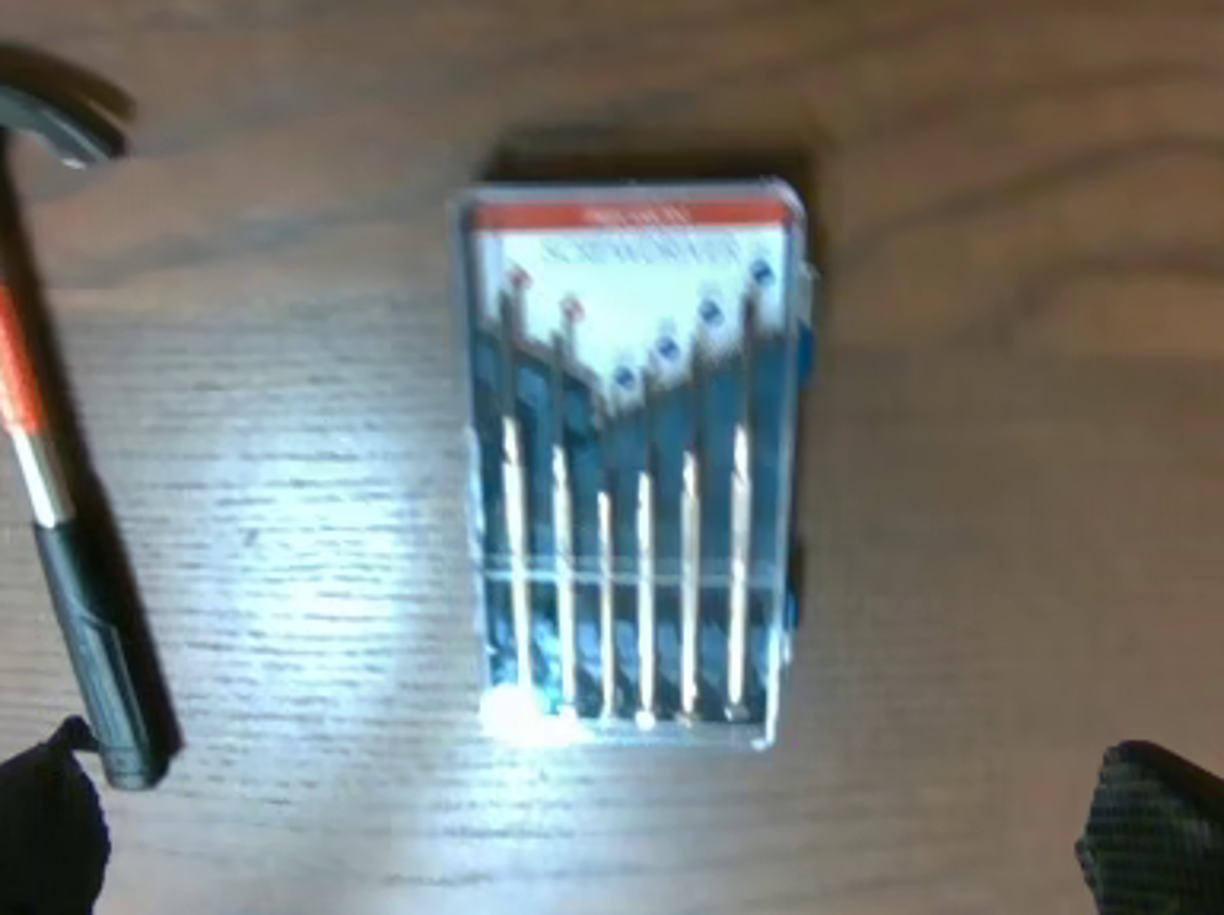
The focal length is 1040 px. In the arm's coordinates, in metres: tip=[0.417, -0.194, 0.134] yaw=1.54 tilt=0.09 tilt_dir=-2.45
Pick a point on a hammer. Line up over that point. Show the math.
Hammer: at (23, 427)
Going straight down, the gripper lands at: (629, 385)
Error right in the image ≈ -0.139 m
Error up in the image ≈ -0.013 m
Image right, in the arm's axes = (cos(yaw), sin(yaw)) = (cos(1.54), sin(1.54)) = (0.031, 1.000)
Image up, in the arm's axes = (-sin(yaw), cos(yaw)) = (-1.000, 0.031)
Move = error right × image right + error up × image up = -0.139 × (0.031, 1.000) + (-0.013) × (-1.000, 0.031) = (0.009, -0.139) m
Target = tip + move = (0.417, -0.194) + (0.009, -0.139) = (0.426, -0.333) m
Length of the move = √(0.009² + (-0.139)²) = 0.139 m
Lined up before the move (within 0.02 m)? 0.139 ≥ 0.02, so no
